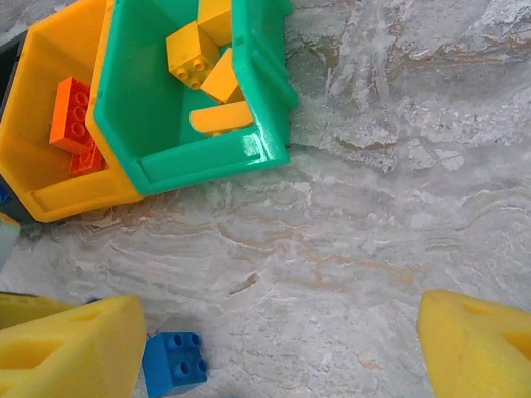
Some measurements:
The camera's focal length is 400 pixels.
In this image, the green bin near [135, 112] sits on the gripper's left.
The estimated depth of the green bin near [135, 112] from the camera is 11.3 inches.
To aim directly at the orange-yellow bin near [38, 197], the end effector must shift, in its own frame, down.
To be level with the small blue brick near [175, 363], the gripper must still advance 3.6 inches.
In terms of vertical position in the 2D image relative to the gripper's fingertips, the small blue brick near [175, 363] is further down.
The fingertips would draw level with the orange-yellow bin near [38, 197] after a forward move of 8.5 inches.
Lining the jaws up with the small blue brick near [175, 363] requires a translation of 2.4 inches to the left and 5.3 inches down.
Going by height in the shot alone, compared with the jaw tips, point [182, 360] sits lower.
